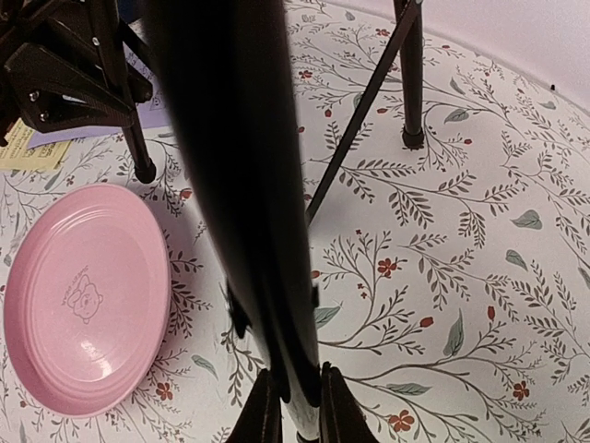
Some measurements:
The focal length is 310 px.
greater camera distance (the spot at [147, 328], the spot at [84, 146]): the spot at [84, 146]
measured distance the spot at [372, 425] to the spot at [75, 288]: 26.0 centimeters
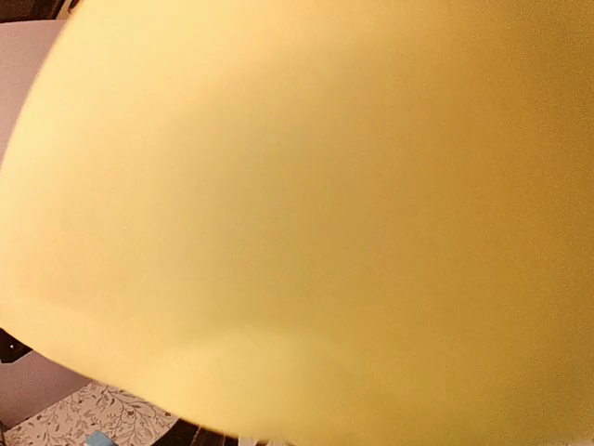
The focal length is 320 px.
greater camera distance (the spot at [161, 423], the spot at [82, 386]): the spot at [82, 386]
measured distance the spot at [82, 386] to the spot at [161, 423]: 35.8 centimeters
